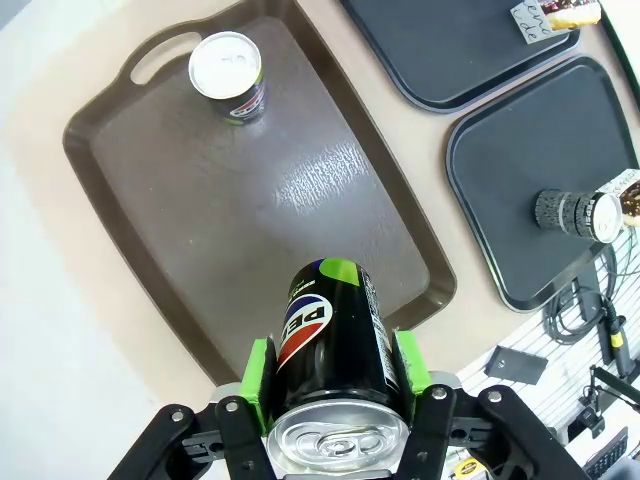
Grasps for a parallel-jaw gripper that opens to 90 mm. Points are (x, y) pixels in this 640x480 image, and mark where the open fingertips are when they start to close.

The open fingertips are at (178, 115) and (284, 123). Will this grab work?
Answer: No

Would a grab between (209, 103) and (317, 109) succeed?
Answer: No

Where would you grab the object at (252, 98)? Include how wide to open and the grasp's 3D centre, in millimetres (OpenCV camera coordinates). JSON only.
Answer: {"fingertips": [[189, 98], [272, 56]], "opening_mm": 73, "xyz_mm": [-70, -131, 256]}

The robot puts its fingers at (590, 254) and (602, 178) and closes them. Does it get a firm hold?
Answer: Yes

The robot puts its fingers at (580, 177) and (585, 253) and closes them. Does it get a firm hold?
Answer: Yes

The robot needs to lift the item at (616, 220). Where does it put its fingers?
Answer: [[585, 247], [594, 181]]

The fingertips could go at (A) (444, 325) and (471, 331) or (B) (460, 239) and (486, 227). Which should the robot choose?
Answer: B

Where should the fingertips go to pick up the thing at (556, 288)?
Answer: [[471, 252], [487, 239]]

